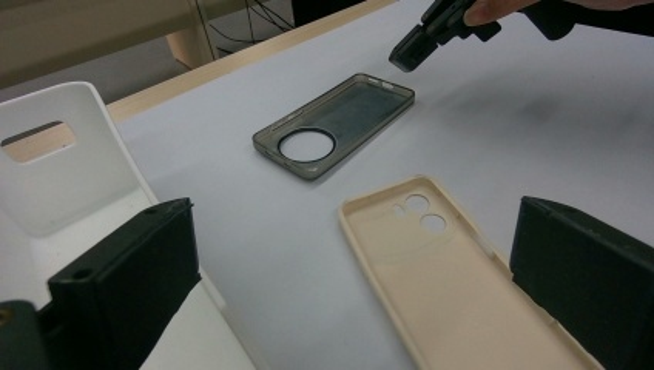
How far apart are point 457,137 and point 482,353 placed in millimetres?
191

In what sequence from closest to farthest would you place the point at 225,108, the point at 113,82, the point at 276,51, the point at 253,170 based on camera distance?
the point at 253,170, the point at 225,108, the point at 276,51, the point at 113,82

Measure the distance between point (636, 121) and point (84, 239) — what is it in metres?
0.487

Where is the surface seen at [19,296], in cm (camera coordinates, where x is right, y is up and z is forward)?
(-20.0, -7.2, 21.6)

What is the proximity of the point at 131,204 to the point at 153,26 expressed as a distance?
4.959 ft

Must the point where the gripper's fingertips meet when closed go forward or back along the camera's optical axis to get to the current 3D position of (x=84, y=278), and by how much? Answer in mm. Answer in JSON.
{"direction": "back", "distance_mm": 57}

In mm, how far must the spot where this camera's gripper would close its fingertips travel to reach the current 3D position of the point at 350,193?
155

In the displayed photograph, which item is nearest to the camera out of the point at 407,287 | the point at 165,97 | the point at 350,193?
the point at 407,287

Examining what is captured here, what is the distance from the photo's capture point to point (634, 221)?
0.233 m

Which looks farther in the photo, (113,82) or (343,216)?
(113,82)

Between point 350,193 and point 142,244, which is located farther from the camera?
point 350,193

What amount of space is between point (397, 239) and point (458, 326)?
0.066 meters

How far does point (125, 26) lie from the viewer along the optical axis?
139.5 centimetres

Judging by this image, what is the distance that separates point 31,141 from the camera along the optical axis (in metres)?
0.378

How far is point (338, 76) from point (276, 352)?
12.53 inches

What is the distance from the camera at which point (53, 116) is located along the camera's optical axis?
0.225m

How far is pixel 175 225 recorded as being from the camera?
0.262 feet

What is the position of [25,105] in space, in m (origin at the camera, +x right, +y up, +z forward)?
(-0.195, 0.052, 0.215)

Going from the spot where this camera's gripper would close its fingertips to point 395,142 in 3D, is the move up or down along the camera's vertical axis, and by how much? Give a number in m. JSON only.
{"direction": "up", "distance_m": 0.047}

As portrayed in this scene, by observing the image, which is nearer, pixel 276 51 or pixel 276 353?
pixel 276 353

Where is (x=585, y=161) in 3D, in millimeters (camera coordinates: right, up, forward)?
(217, 21, 278)

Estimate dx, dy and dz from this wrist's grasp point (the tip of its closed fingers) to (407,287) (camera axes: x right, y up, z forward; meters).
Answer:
(0.041, -0.056, 0.094)

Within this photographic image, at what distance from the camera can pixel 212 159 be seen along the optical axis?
309mm

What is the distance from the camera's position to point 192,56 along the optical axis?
6.053 feet

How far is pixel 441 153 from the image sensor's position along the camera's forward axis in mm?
295

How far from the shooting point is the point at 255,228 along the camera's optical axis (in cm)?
24.9

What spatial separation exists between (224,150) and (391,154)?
15.6 centimetres
